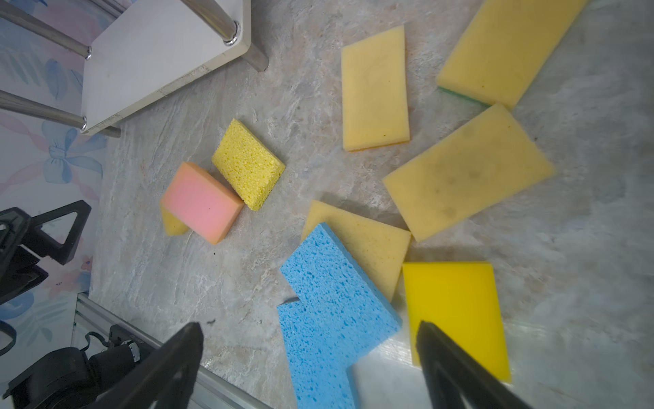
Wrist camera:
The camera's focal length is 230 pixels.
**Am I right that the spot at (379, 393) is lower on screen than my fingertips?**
Yes

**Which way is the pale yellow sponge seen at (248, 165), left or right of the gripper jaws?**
left

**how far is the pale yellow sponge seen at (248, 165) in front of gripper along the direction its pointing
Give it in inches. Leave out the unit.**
10.4

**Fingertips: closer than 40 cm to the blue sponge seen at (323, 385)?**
Yes

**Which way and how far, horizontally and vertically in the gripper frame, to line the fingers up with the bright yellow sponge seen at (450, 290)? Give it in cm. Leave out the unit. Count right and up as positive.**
[+12.5, -6.4]

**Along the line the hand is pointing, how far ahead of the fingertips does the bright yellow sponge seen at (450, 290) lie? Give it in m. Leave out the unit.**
0.083

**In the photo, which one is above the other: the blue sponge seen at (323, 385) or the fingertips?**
The fingertips

